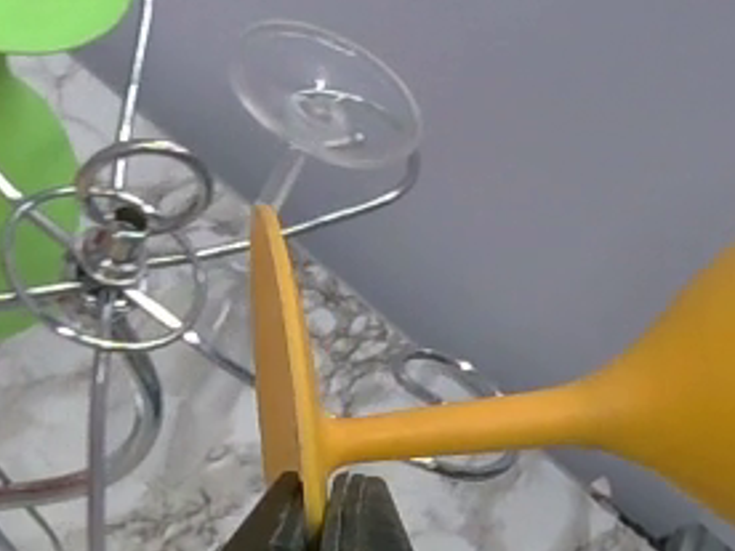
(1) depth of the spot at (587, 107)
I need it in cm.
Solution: ~69.7cm.
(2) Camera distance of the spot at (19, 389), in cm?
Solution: ~61.5cm.
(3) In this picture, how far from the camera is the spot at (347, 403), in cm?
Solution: ~73.9cm.
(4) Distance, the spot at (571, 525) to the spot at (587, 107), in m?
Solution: ~0.311m.
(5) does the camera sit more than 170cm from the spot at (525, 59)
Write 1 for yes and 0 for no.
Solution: 0
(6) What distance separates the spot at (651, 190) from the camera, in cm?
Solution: ~70.5cm.
